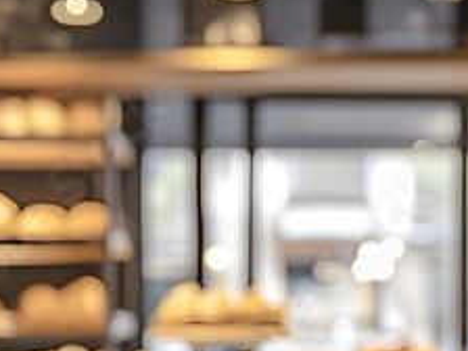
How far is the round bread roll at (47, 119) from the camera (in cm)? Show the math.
Opposite edges: (47, 96), (47, 137)
Actual size ~ 16.4 cm
Apparent size = 137 - 96 = 41 px
Focal length ~ 1260 px
Distance = focal length * actual size / apparent size = 1260 * 16.4 / 41 = 504.0 cm
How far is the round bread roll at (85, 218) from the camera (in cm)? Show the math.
Opposite edges: (65, 220), (110, 220)
Actual size ~ 18.7 cm
Apparent size = 110 - 65 = 45 px
Distance = focal length * actual size / apparent size = 1260 * 18.7 / 45 = 523.6 cm
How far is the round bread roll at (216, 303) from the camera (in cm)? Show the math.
Opposite edges: (195, 305), (232, 305)
Actual size ~ 12.7 cm
Apparent size = 232 - 195 = 37 px
Distance = focal length * actual size / apparent size = 1260 * 12.7 / 37 = 432.5 cm
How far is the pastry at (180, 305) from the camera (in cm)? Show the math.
Opposite edges: (151, 323), (200, 286)
Actual size ~ 21.5 cm
Apparent size = sqrt((200 - 151)**2 + (323 - 286)**2) = 61 px
Distance = focal length * actual size / apparent size = 1260 * 21.5 / 61 = 444.1 cm
